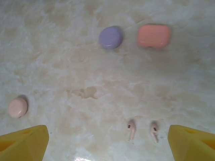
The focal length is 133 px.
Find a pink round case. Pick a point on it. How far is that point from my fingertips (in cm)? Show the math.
Where the fingertips would meet: at (108, 131), depth ≈ 9.3 cm
Pink round case: at (18, 107), depth ≈ 31.8 cm
Forward = object depth - fingertip depth = 31.8 - 9.3 = 22.5 cm
Right of the fingertips ≈ -21.8 cm
Down from the fingertips ≈ 2.7 cm
Distance = √(forward² + right² + down²) = √(22.5² + (-21.8)² + 2.7²) = 31.4 cm
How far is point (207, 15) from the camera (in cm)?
24.7
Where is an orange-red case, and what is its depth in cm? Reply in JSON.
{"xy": [153, 35], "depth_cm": 24.9}
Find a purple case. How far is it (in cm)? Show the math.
Location: (111, 37)
Edges: (105, 28), (117, 47)
Size in the image = √((117 - 105)² + (47 - 28)²) = 22 px
True size ≈ 4.9 cm
Depth = focal length × true size / size in the image = 133 × 4.9 / 22 = 29.6 cm
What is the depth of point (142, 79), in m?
0.26
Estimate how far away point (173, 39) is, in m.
0.26
